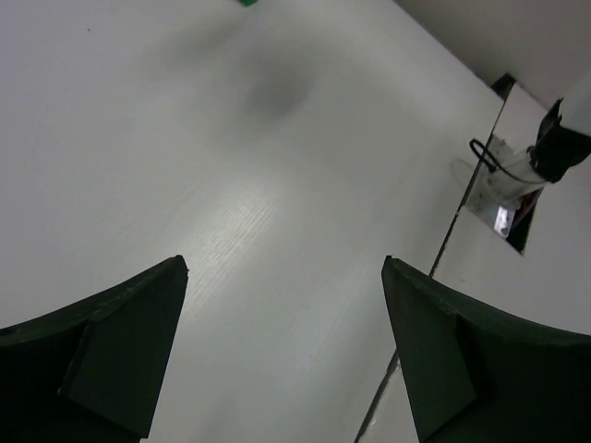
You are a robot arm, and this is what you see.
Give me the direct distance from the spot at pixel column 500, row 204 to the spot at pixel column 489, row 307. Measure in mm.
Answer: Around 586 millimetres.
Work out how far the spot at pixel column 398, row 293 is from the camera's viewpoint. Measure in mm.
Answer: Maybe 127 millimetres.
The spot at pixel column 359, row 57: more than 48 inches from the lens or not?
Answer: Nope.
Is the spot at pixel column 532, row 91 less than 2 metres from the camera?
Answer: Yep.
